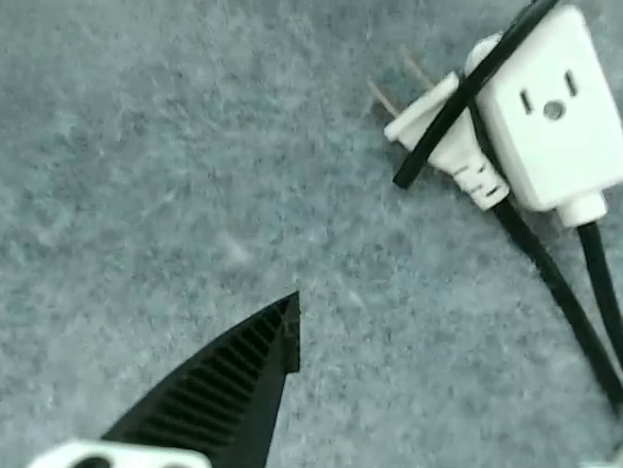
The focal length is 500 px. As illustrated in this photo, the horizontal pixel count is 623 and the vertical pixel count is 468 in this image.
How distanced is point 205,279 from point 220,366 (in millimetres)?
61

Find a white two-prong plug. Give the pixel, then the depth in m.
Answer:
[456,152], 0.142 m

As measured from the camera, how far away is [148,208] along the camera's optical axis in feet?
0.53

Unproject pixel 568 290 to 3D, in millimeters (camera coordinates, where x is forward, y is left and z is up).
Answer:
(149, -78, -17)

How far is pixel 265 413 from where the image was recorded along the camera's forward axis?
0.348ft

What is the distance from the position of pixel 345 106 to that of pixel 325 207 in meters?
0.03

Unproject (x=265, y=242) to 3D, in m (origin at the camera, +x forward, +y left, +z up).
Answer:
(0.158, 0.015, -0.003)

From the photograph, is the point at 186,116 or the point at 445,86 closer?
the point at 445,86

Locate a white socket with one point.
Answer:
[554, 113]

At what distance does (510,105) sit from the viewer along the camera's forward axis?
0.13m

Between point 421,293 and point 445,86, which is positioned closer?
point 445,86

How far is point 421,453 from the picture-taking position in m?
0.16

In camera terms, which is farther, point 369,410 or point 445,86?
point 369,410

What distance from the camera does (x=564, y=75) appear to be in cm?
12.9

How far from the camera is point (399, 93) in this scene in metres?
0.15

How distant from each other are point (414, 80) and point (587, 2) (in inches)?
2.18

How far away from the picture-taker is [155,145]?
0.523 ft

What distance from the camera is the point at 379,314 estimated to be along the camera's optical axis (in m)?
0.16
